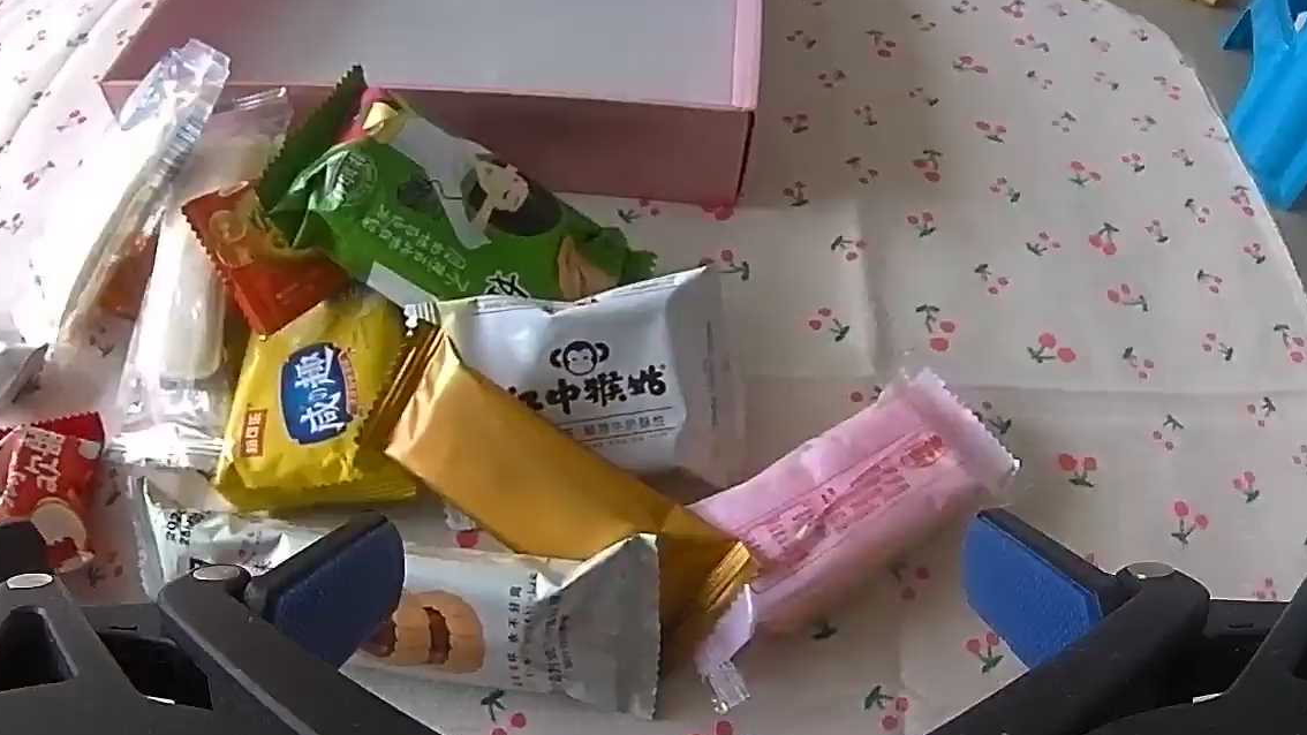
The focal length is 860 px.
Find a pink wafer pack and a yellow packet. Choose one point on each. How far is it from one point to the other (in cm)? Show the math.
Pink wafer pack: pixel (871, 486), depth ≈ 21.6 cm
Yellow packet: pixel (309, 388), depth ≈ 22.8 cm
Offset in the image plane ≈ 15.7 cm
Depth offset = 22.8 - 21.6 = 1.2 cm
Straight-line distance = √(offset in the image plane² + depth offset²) = √(15.7² + 1.2²) = 15.7 cm
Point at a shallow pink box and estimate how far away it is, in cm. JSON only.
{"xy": [565, 8], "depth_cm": 37.7}
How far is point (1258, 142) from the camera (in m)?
0.782
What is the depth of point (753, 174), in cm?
31.8
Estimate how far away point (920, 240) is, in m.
0.303
